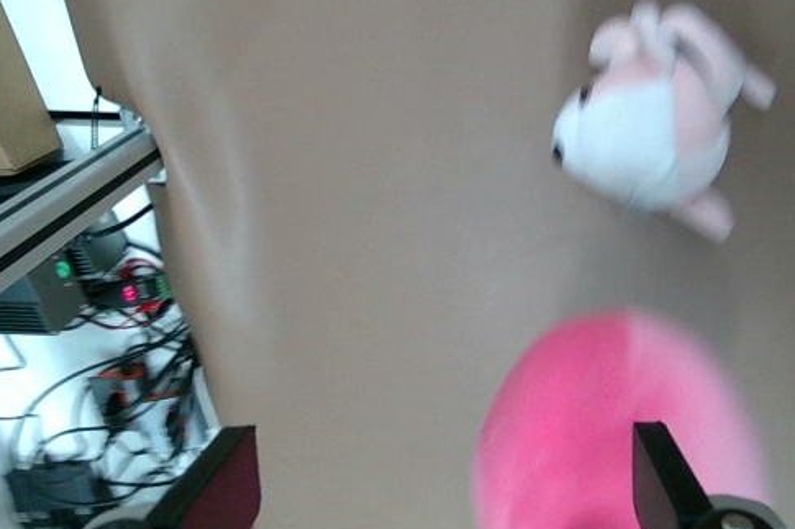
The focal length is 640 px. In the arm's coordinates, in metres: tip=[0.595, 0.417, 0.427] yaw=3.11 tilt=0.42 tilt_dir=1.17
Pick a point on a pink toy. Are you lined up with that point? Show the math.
Pink toy: at (615, 447)
Where the gripper would land: (549, 28)
Error right in the image ≈ 0.055 m
Error up in the image ≈ -0.108 m
Image right, in the arm's axes = (cos(yaw), sin(yaw)) = (cos(3.11), sin(3.11)) = (-1.000, 0.032)
Image up, in the arm's axes = (-sin(yaw), cos(yaw)) = (-0.032, -1.000)
Move = error right × image right + error up × image up = 0.055 × (-1.000, 0.032) + (-0.108) × (-0.032, -1.000) = (-0.052, 0.110) m
New position = tip + move = (0.595, 0.417) + (-0.052, 0.110) = (0.543, 0.527) m
Distance to move = √((-0.052)² + 0.110²) = 0.122 m
Lined up (within 0.02 m)? 0.122 ≥ 0.02, so no
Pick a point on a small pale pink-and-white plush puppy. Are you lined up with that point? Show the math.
Small pale pink-and-white plush puppy: at (656, 126)
Where the gripper would land: (549, 28)
Error right in the image ≈ 0.077 m
Error up in the image ≈ -0.021 m
Image right, in the arm's axes = (cos(yaw), sin(yaw)) = (cos(3.11), sin(3.11)) = (-1.000, 0.032)
Image up, in the arm's axes = (-sin(yaw), cos(yaw)) = (-0.032, -1.000)
Move = error right × image right + error up × image up = 0.077 × (-1.000, 0.032) + (-0.021) × (-0.032, -1.000) = (-0.076, 0.023) m
New position = tip + move = (0.595, 0.417) + (-0.076, 0.023) = (0.519, 0.440) m
Distance to move = √((-0.076)² + 0.023²) = 0.079 m
Lined up (within 0.02 m)? 0.079 ≥ 0.02, so no
